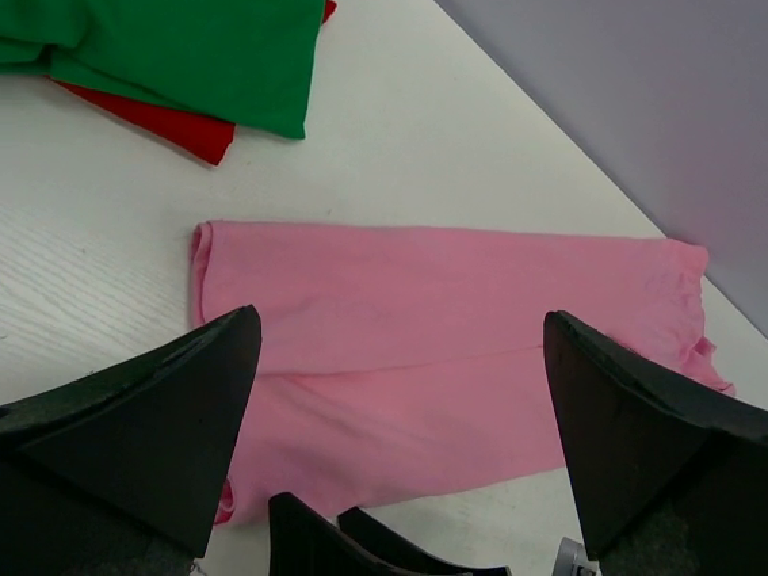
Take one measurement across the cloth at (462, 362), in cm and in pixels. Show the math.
Physical span: about 22.1 cm
Edges: (453, 229), (472, 487)
Span in the image = sqrt((472 - 453)^2 + (487 - 229)^2) = 259 px
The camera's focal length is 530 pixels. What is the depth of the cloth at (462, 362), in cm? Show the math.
Distance = focal length * physical span / span in the image = 530 * 22.1 / 259 = 45.2 cm
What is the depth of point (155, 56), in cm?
30.1
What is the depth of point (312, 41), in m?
0.38
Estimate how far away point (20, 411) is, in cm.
7.6
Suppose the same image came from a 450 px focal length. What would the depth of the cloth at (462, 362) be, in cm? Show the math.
Distance = focal length * physical span / span in the image = 450 * 22.1 / 259 = 38.4 cm
